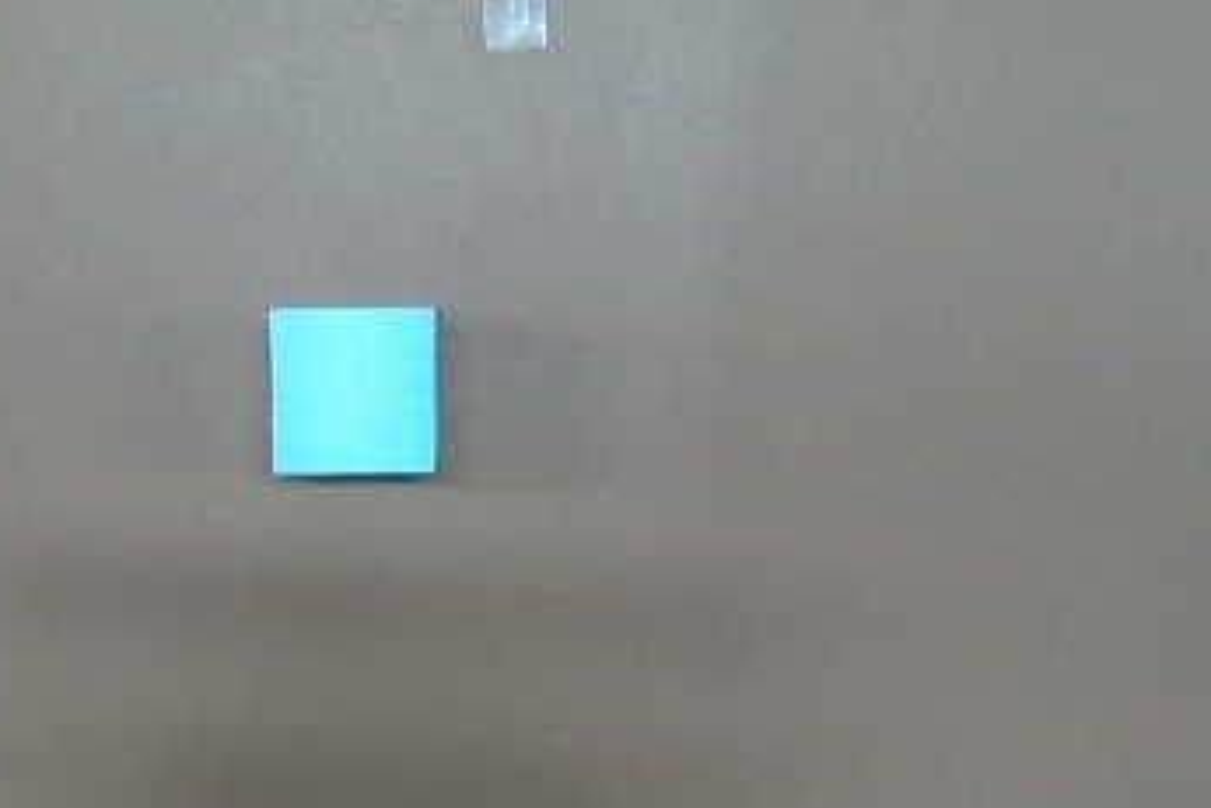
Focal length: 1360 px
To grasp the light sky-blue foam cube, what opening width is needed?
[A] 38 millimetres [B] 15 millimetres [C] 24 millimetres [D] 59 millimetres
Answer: D
